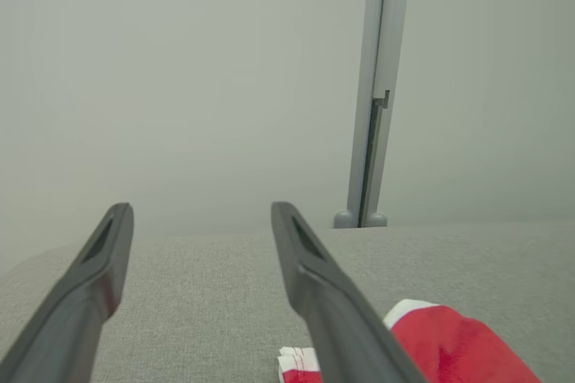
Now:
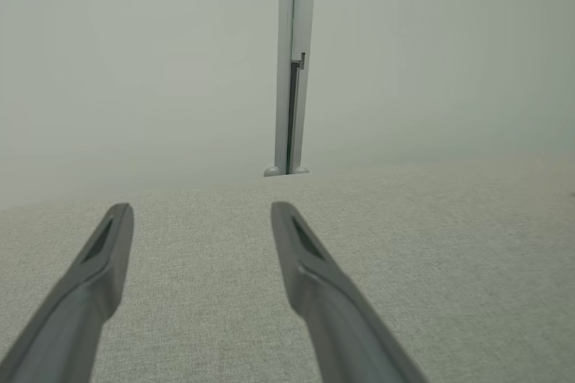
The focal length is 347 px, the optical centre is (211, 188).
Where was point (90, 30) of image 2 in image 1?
[163, 64]
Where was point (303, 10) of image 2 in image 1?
[390, 47]
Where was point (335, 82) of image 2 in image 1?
[421, 123]
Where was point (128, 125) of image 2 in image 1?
[193, 161]
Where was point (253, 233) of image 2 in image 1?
hidden
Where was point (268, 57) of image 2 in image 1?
[347, 94]
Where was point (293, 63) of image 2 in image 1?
[374, 100]
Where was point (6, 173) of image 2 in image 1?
[67, 202]
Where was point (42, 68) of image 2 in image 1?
[113, 100]
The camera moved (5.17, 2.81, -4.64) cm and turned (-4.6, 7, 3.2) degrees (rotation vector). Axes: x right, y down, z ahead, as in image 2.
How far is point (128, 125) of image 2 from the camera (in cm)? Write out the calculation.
Match in image 1: (193, 161)
Lens distortion: small
Corrected for the turn = (193, 161) rotated by (4.6, -7, -3.2) degrees = (147, 134)
Parallax in x = 147 - 128 = 19 px
Pixels from centre = 147 - 211 = -64 px
Depth = (focal length * move right - pixels from centre * move ahead) / parallax = (347 * 5.17 - (-64) * (-4.64)) / 19 = (1793.99 - 296.96) / 19 = 1497.03 / 19 = 78.8 cm
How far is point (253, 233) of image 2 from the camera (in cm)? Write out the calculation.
Match in image 1: hidden, so can't triangulate
Depth by eye ≈ 38.5 cm
